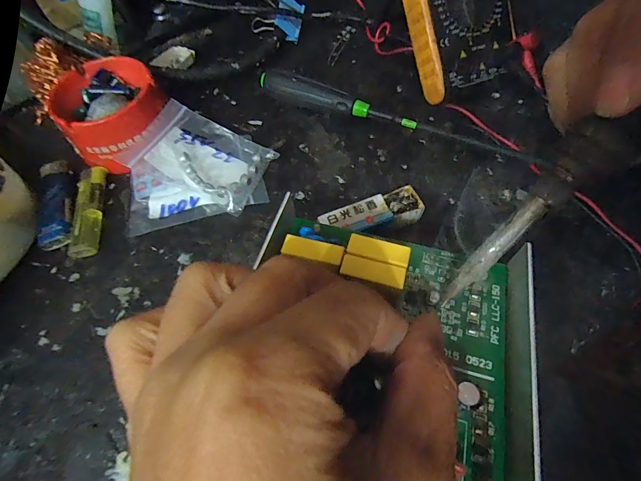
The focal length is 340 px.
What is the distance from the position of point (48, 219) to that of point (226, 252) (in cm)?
13.6

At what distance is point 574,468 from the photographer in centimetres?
28.9

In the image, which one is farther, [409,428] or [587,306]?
[587,306]

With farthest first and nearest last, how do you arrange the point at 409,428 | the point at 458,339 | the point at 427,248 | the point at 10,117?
the point at 10,117
the point at 427,248
the point at 458,339
the point at 409,428

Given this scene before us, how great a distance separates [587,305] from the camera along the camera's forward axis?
0.674ft

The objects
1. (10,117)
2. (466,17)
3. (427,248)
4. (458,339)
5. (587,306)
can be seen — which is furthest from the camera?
(10,117)

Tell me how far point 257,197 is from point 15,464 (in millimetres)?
204

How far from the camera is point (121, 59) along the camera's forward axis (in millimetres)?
276

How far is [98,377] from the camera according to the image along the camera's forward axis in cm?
19.7

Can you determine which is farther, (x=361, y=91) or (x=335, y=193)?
(x=361, y=91)

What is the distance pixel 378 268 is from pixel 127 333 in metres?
0.09

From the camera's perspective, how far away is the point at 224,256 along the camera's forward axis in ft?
0.75

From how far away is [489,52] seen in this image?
10.36 inches

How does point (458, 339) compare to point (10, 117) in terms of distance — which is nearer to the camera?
point (458, 339)

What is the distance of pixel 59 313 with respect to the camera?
0.22 meters

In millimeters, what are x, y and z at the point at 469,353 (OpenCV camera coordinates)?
(61, 46, 138)

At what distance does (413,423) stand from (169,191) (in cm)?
23.6

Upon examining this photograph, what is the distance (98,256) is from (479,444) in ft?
0.83

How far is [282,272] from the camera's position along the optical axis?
0.10 m

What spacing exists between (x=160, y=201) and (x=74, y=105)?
0.12 m

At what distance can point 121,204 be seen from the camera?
261 mm

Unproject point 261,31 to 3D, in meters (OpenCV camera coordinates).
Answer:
(-0.062, -0.219, 0.355)

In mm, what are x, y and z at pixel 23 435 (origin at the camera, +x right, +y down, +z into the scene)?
(-165, 108, 188)
